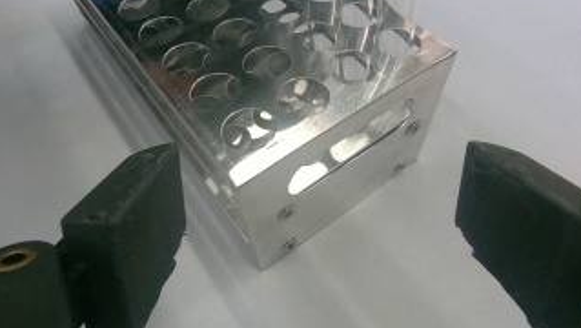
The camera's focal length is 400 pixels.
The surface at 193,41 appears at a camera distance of 0.16m.
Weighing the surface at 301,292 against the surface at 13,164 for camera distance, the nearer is the surface at 301,292.
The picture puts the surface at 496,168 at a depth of 0.08m.
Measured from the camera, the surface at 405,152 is 0.19m away.
